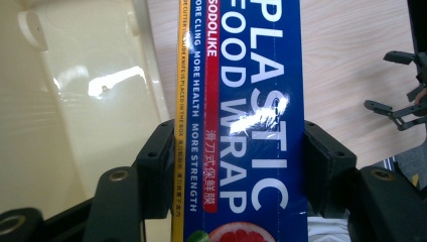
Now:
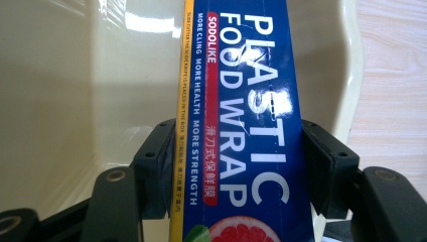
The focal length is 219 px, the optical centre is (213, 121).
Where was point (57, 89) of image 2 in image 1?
[51, 171]
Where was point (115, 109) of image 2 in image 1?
[94, 171]
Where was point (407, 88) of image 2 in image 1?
hidden
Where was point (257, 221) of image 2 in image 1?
moved
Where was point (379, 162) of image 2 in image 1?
hidden
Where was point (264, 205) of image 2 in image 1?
moved
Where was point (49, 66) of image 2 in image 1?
[44, 160]
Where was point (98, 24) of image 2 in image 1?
[68, 125]
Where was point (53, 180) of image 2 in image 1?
hidden
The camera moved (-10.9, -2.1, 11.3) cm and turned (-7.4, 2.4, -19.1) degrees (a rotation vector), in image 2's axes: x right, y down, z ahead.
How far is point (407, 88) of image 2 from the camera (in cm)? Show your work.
In image 1: hidden, so can't triangulate
Depth ≈ 29.6 cm
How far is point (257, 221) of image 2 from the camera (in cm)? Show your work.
In image 1: it moved, so can't triangulate
Depth ≈ 7.9 cm
